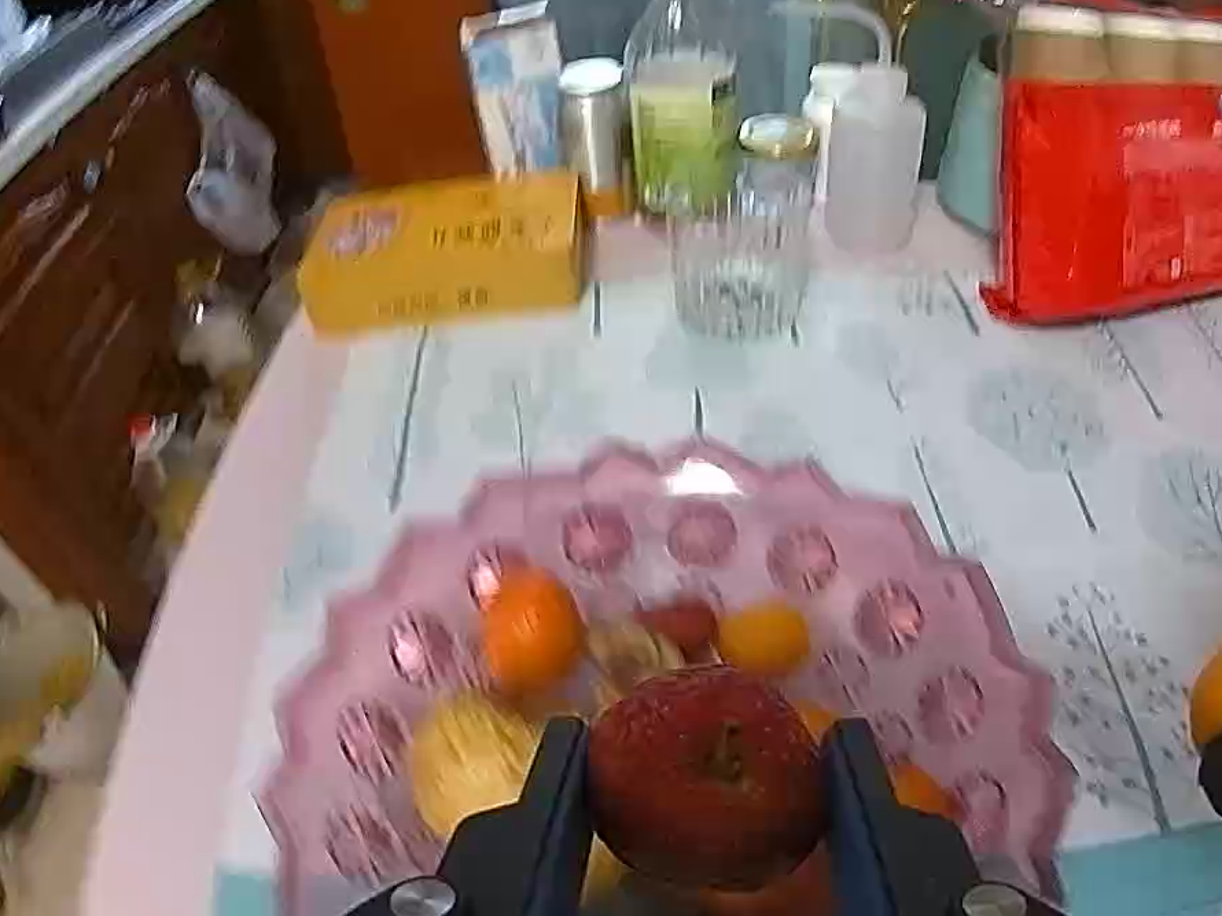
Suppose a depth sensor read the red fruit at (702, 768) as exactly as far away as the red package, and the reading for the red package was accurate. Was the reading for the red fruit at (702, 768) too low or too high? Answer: too high
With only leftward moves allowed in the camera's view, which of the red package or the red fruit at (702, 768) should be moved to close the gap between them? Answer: the red package
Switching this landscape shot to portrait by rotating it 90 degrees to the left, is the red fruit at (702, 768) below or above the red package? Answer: below
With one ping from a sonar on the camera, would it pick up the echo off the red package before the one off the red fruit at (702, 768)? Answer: no
